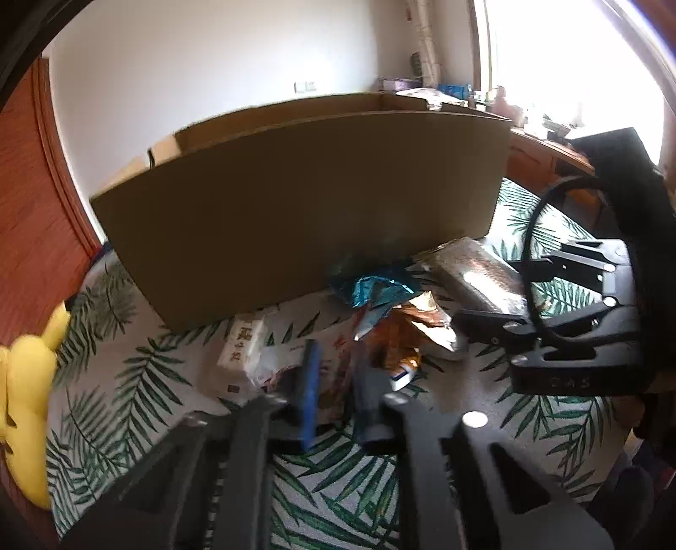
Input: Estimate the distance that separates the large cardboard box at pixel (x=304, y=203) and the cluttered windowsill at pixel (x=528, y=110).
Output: 167.2 centimetres or so.
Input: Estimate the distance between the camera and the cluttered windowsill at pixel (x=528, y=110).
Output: I'd estimate 93.4 centimetres.
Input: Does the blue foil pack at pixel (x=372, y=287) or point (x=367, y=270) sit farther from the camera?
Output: Point (x=367, y=270), I'd say.
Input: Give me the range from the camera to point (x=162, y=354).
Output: About 15.8 centimetres.
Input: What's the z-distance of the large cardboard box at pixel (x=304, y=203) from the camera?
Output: 14.1 centimetres or so.
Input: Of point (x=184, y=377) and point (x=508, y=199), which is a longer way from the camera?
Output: Point (x=508, y=199) is further away.
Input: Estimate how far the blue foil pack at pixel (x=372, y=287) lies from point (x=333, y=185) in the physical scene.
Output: Roughly 7.0 centimetres.
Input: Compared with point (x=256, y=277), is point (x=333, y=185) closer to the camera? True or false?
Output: true
